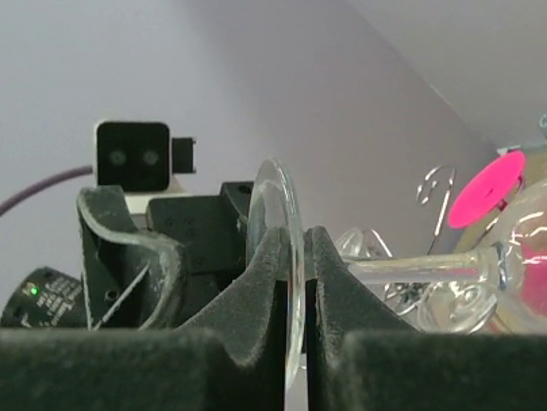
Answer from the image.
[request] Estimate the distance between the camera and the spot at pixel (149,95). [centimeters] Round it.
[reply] 85cm
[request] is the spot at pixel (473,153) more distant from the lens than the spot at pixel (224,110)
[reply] Yes
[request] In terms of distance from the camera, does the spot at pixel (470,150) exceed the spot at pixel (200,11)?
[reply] Yes
